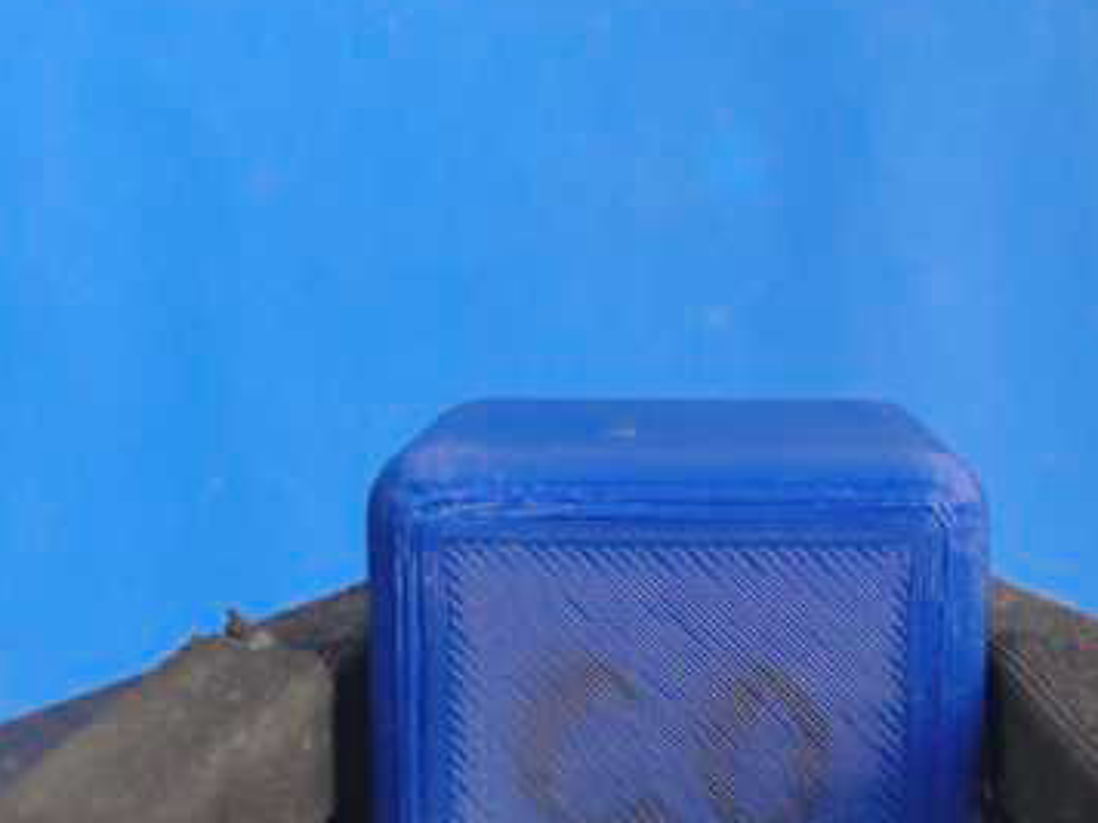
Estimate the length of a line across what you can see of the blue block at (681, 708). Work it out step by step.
Physical size ≈ 4.1 cm
Endpoints: (374, 708), (982, 708)
Size in the image = 982 - 374 = 608 px
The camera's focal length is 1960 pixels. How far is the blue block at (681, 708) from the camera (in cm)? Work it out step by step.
Distance from the camera = focal length · physical size / size in the image = 1960 · 4.1 / 608 = 13.2 cm
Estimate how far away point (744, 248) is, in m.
0.38
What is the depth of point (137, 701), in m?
0.12
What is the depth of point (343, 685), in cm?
13.9
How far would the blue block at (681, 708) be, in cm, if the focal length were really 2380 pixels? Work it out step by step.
Distance from the camera = focal length · physical size / size in the image = 2380 · 4.1 / 608 = 16.0 cm
